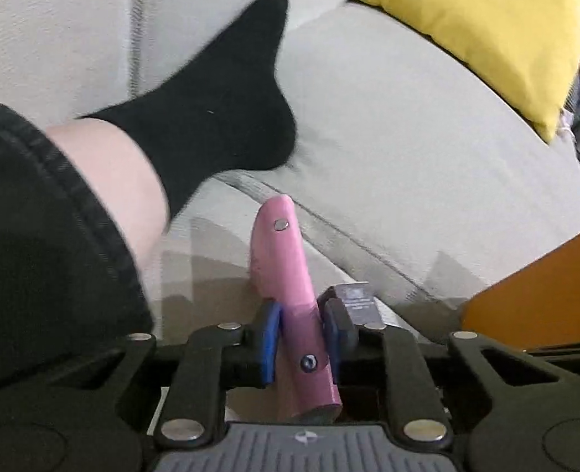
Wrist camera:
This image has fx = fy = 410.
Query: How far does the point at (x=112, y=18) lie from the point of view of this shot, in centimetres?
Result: approx. 21.2 centimetres
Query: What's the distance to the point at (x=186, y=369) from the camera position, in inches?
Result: approx. 3.2 inches
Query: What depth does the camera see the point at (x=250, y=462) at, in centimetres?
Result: approx. 5.6 centimetres
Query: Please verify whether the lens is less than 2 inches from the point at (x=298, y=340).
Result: no
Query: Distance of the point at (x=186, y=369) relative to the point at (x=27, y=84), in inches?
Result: approx. 7.2 inches
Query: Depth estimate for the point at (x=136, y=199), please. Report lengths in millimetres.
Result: approx. 181 millimetres
